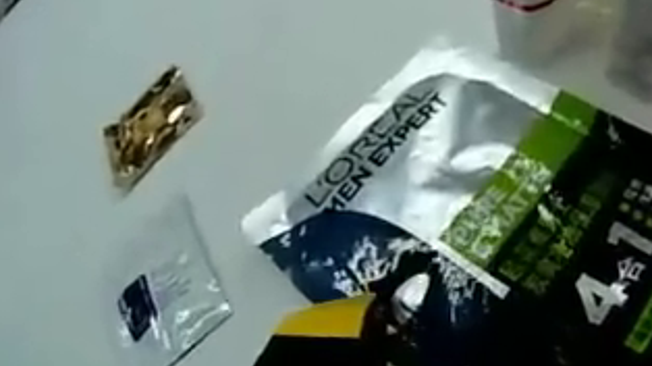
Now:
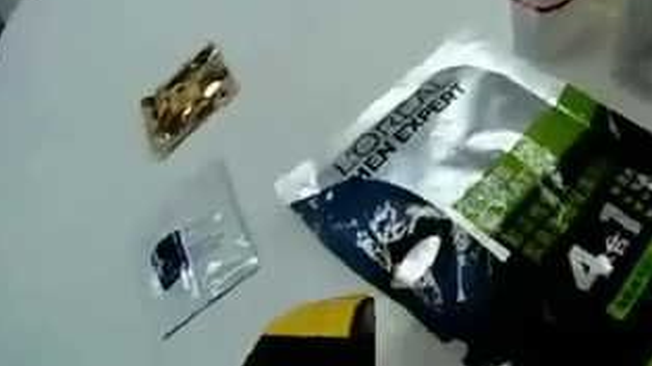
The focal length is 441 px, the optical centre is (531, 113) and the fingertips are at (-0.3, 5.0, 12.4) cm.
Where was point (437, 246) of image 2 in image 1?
[425, 285]
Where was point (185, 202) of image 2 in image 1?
[151, 243]
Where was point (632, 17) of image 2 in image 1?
[631, 11]
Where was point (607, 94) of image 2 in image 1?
[604, 98]
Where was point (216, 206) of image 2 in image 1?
[183, 248]
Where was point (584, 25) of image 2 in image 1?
[573, 25]
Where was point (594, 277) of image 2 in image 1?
[608, 308]
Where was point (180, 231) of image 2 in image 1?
[146, 276]
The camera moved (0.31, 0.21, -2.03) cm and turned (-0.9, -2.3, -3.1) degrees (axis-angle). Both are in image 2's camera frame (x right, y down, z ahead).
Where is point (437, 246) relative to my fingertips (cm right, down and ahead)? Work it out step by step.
In image 1: (425, 285)
Lens distortion: too large to triangulate
Depth by eye ~ 14.6 cm
Right of the camera ~ -3.3 cm
Down from the camera ~ 4.6 cm
From the fingertips = (right, down, depth) - fingertips = (-3.3, 4.6, 14.6) - (-0.3, 5.0, 12.4) = (-3.0, -0.4, 2.2) cm
Would the fingertips close on that exact spot? no
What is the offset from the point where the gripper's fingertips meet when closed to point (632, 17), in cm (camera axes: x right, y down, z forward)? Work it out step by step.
In image 1: (631, 11)
Lens distortion: small
With the camera's turn undone = (631, 11) rotated by (0.9, 2.3, 3.1) degrees = (656, 9)
Parallax in x = 656 - 632 = 24 px
Pixels from centre = 656 - 531 = 125 px
Depth = (focal length * move right - pixels from centre * move ahead) / parallax = (441 * 0.31 - 125 * (-2.03)) / 24 = (136.71 - (-253.75)) / 24 = 390.46 / 24 = 16.3 cm
Right of the camera ~ 3.9 cm
Down from the camera ~ -3.7 cm
From the fingertips = (right, down, depth) - fingertips = (3.9, -3.7, 16.3) - (-0.3, 5.0, 12.4) = (4.2, -8.7, 3.9) cm
Would the fingertips close on that exact spot? no
